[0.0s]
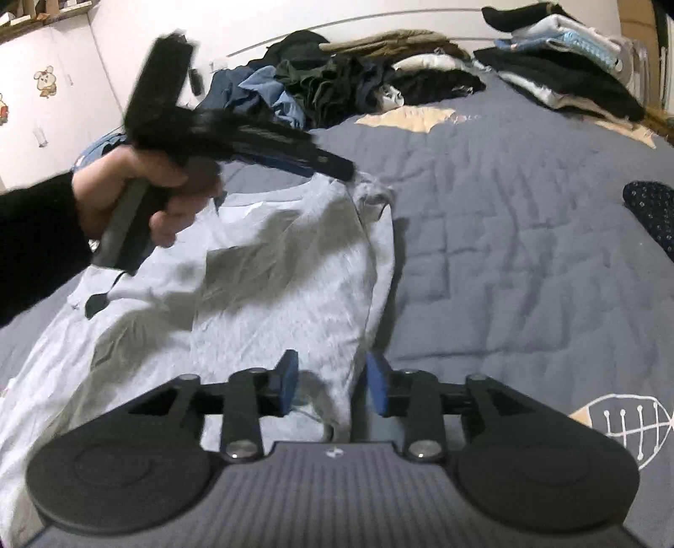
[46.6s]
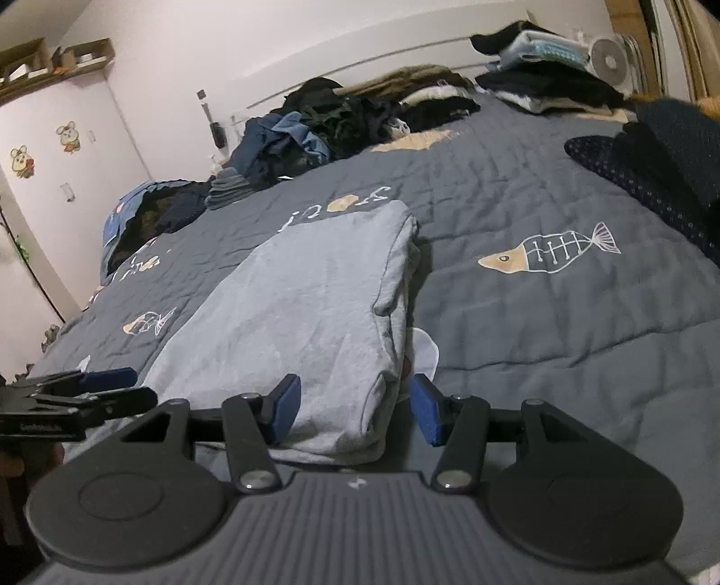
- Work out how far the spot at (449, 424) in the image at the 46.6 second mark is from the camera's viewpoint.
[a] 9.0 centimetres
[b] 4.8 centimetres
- a
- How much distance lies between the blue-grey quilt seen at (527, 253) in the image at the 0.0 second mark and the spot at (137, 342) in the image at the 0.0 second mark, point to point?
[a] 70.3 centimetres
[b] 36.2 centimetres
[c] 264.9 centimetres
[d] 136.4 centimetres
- b
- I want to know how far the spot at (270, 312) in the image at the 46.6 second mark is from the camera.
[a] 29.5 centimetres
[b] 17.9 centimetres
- a
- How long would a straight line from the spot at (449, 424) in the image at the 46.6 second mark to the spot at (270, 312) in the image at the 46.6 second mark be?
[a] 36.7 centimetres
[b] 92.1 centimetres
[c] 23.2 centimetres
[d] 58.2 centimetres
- c
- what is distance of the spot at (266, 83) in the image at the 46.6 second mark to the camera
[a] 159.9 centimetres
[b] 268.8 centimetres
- a
